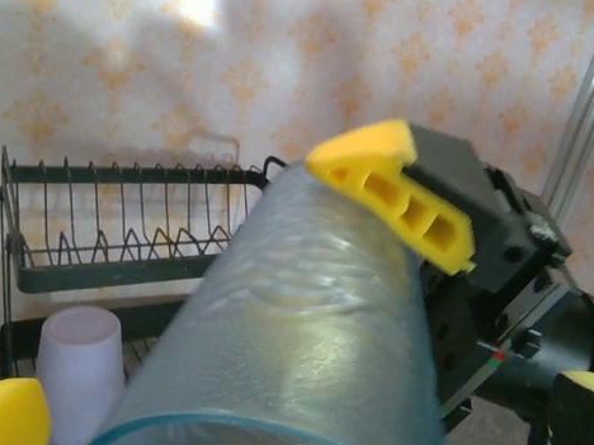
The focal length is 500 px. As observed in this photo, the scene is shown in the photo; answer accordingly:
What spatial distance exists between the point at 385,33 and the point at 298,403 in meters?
0.60

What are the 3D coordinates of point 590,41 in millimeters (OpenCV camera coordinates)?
(443, -273, 743)

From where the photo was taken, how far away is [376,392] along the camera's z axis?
9.1 cm

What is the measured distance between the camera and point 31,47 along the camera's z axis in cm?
47.0

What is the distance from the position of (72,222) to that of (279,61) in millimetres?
297

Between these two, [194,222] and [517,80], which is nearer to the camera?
[194,222]

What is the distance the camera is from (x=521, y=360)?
179mm

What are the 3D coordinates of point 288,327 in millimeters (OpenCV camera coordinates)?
(-2, 21, 100)

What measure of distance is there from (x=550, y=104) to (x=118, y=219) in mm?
652

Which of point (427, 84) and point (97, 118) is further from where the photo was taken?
point (427, 84)

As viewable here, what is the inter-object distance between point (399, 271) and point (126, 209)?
1.606ft

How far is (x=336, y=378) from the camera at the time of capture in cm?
9.0

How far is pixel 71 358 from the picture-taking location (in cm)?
39.8

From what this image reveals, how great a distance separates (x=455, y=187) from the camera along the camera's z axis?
5.94 inches

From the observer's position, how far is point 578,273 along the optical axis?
2.683 ft

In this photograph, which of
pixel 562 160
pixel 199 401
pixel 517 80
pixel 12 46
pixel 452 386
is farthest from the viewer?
pixel 562 160

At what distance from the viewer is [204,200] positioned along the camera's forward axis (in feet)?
2.00

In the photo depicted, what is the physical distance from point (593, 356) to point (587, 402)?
4.81 inches

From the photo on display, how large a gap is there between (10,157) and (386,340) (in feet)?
1.68

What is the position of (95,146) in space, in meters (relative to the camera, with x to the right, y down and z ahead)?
(-0.216, -0.082, 0.532)

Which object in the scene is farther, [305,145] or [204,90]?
[305,145]

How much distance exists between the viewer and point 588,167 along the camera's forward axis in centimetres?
79.9

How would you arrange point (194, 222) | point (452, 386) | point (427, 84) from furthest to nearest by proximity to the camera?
1. point (427, 84)
2. point (194, 222)
3. point (452, 386)
